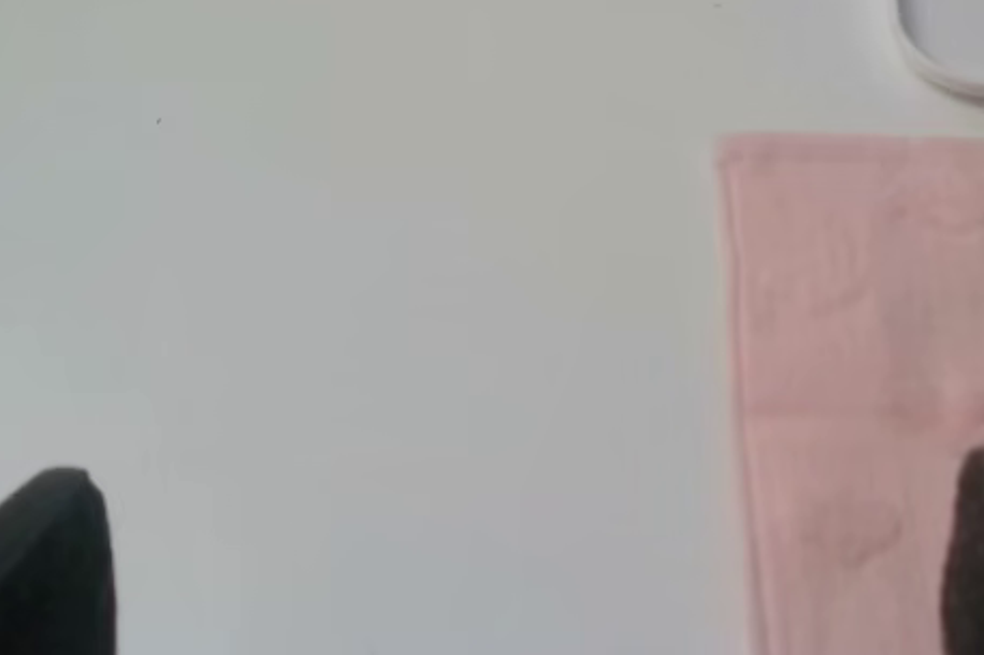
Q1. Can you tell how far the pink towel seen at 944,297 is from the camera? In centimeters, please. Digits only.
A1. 39.4

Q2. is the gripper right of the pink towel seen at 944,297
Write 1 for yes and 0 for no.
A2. 0

